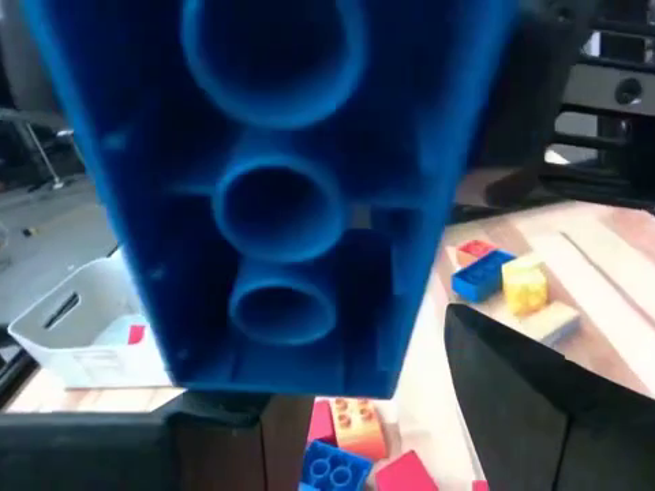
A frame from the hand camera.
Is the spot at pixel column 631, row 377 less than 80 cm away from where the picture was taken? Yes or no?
Yes
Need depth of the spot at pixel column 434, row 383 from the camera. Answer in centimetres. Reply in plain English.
The camera is separated from the spot at pixel column 434, row 383 by 35.4 cm.
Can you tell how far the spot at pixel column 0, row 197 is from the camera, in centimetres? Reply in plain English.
From where the picture was taken, the spot at pixel column 0, row 197 is about 445.2 cm away.
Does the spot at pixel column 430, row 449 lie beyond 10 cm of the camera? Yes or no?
Yes
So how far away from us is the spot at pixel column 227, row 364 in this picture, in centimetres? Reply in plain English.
The camera is separated from the spot at pixel column 227, row 364 by 6.7 cm.
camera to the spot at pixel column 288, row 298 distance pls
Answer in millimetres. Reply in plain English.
Along the camera's viewing axis, the spot at pixel column 288, row 298 is 61 mm out.
